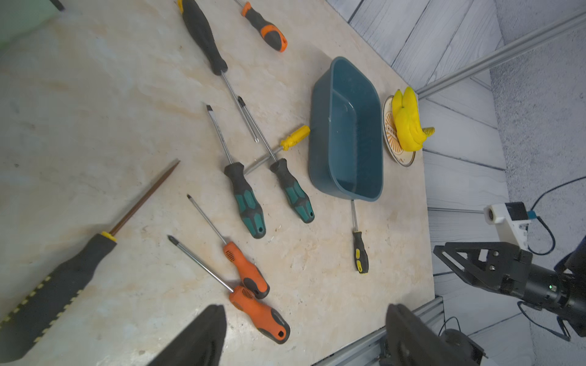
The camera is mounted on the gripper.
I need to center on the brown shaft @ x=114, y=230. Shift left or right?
left
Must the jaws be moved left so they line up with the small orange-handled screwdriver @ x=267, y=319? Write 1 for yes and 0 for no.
1
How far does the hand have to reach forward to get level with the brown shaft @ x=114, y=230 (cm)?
approximately 10.1 centimetres
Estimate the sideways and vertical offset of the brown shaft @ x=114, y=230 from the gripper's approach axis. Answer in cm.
18.0 centimetres left, 3.3 centimetres down
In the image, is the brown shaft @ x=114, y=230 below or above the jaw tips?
above
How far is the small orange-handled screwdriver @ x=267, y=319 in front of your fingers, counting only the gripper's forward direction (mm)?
approximately 106 millimetres
